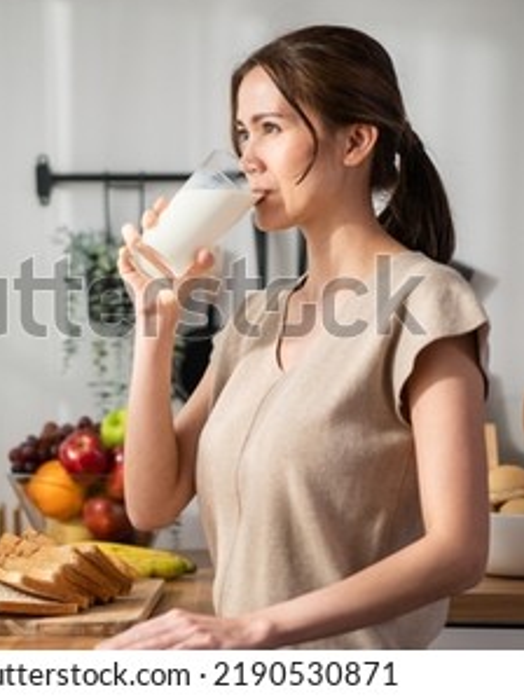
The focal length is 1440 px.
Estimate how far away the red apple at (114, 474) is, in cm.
223.2
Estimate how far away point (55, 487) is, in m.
2.27
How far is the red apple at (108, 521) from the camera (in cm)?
218.6
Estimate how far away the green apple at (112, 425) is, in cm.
247.9
